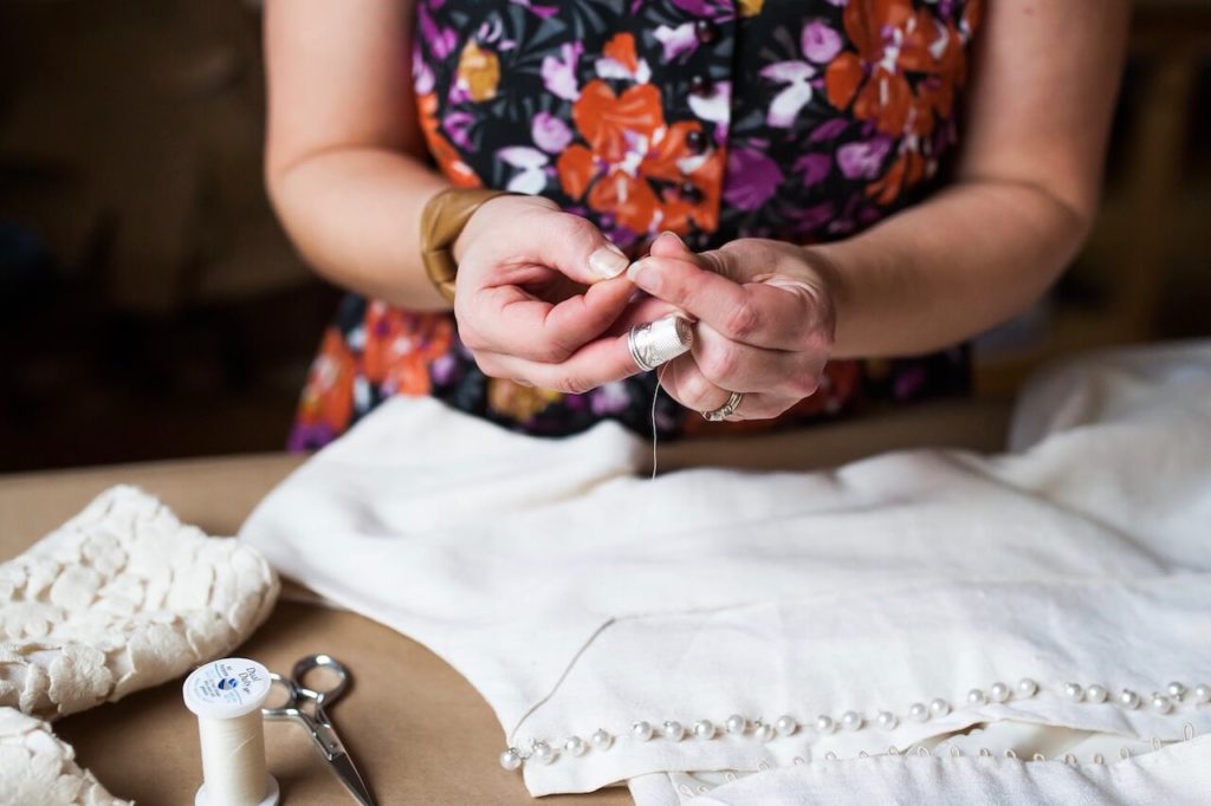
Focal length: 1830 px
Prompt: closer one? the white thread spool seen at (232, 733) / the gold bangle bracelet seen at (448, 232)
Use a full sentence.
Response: Of the white thread spool seen at (232, 733) and the gold bangle bracelet seen at (448, 232), the camera is closer to the white thread spool.

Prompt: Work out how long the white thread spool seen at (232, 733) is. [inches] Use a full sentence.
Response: The span of the white thread spool seen at (232, 733) along its longest direction is 2.3 inches.

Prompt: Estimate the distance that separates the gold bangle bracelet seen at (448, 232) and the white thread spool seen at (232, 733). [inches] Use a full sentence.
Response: In the real scene, the gold bangle bracelet seen at (448, 232) and the white thread spool seen at (232, 733) are separated by 11.0 inches, point to point.

